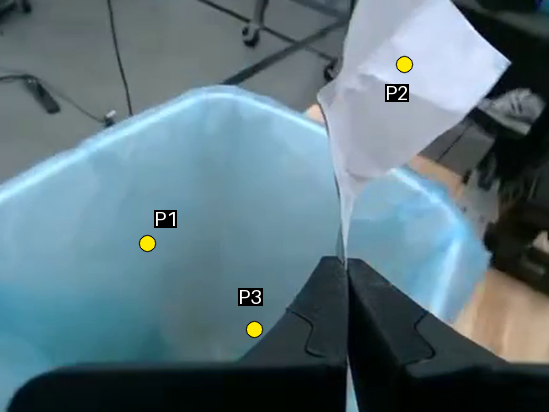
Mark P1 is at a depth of 272 millimetres.
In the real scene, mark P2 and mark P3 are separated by 268 millimetres, point to point.
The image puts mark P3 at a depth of 338 millimetres.
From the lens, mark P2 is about 113 millimetres away.
